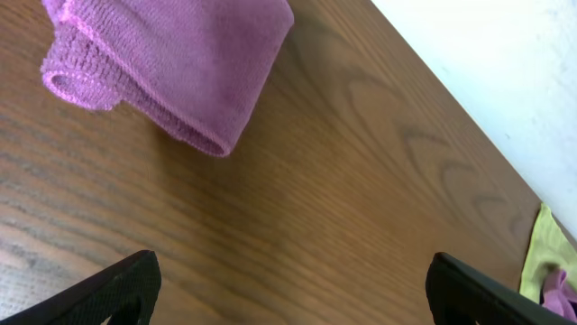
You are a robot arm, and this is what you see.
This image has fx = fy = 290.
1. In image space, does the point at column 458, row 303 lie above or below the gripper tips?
below
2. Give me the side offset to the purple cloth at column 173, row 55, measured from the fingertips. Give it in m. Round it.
left: 0.07 m
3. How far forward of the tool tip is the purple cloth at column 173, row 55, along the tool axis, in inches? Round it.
around 4 in
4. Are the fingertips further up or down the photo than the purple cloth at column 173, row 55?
down
